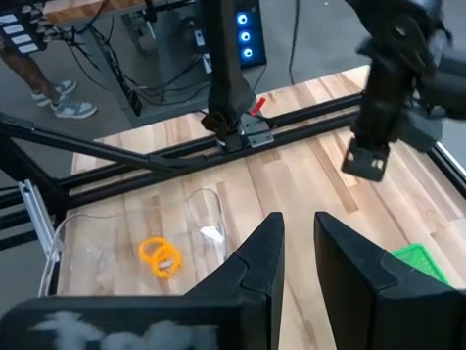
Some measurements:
### Please work out how wide the orange spring keychain is. (Unit: millimetres) Roughly is fine.
47 millimeters

### Seen from the camera, which is farther off, the orange spring keychain or the green tray?
The orange spring keychain

